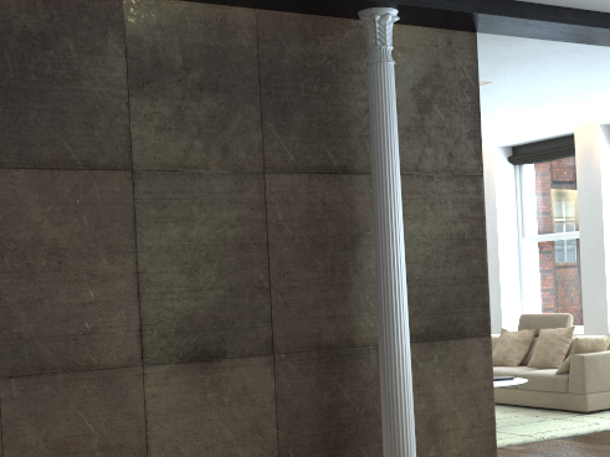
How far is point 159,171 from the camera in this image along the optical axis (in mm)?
5836

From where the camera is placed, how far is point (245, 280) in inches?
237

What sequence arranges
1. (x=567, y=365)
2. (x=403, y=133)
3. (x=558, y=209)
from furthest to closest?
(x=558, y=209), (x=567, y=365), (x=403, y=133)

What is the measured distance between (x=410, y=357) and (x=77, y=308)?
6.65ft

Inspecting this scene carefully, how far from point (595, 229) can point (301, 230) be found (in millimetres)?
6713

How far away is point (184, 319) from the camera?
5.84 m

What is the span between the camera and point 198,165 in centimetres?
594

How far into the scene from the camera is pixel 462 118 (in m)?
6.83

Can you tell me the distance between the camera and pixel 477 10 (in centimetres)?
640

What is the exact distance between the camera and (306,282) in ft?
20.4

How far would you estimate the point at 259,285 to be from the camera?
239 inches

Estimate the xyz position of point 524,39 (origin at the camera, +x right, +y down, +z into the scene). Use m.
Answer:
(1.52, -1.31, 7.60)

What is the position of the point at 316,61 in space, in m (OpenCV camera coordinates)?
(0.07, -0.95, 6.34)

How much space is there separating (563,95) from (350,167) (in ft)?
13.9

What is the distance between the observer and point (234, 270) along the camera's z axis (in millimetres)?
6000

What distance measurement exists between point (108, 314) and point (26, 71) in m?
1.25

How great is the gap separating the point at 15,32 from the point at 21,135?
1.63ft

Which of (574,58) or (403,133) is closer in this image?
(403,133)

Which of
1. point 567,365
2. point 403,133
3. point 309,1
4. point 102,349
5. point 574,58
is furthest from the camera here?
point 567,365

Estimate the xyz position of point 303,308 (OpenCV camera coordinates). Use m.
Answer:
(-0.01, 0.45, 6.19)

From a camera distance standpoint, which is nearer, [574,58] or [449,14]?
[449,14]

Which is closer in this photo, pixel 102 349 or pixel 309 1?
pixel 102 349

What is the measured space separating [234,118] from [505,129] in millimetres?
6657
